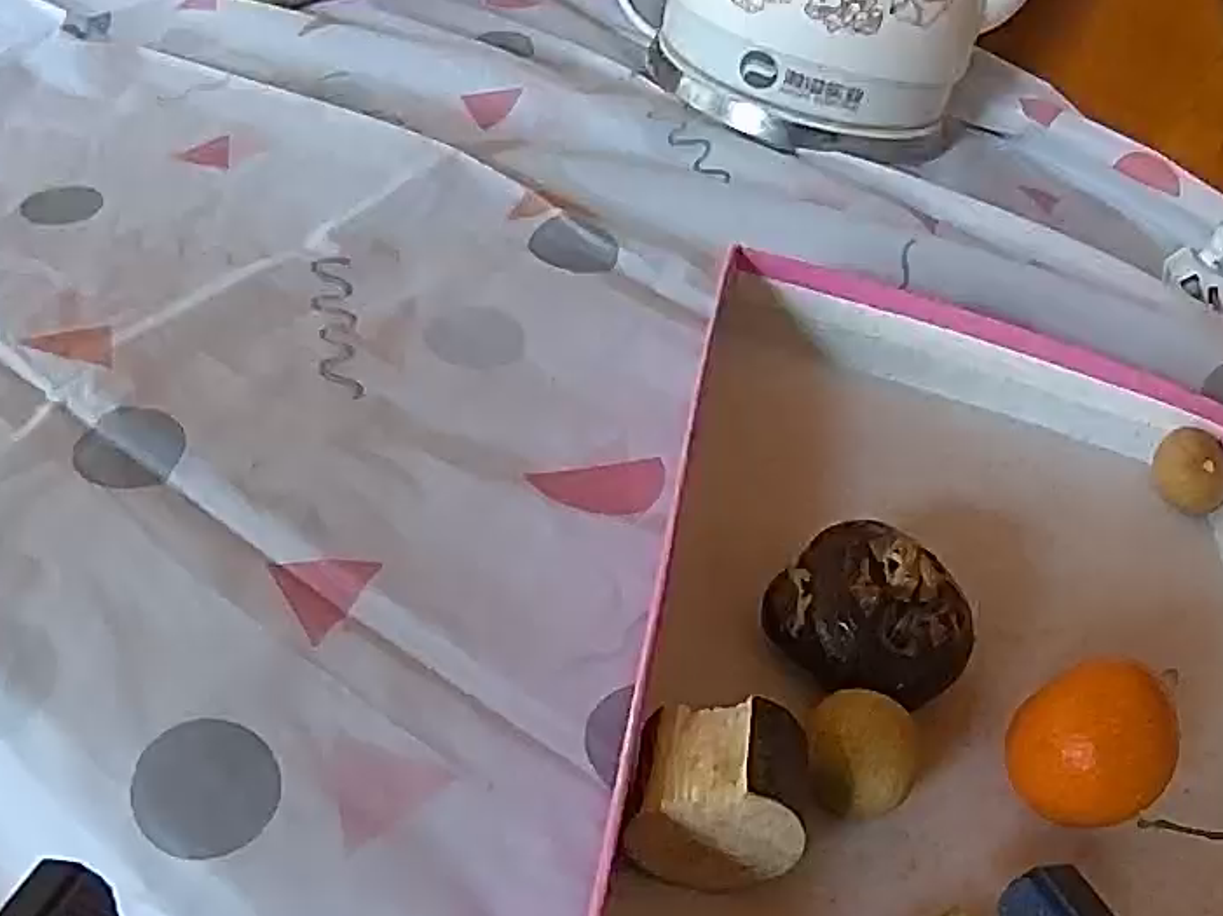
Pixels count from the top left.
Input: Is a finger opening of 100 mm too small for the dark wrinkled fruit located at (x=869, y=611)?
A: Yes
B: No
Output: B
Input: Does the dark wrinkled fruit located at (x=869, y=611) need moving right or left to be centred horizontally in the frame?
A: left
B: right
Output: A
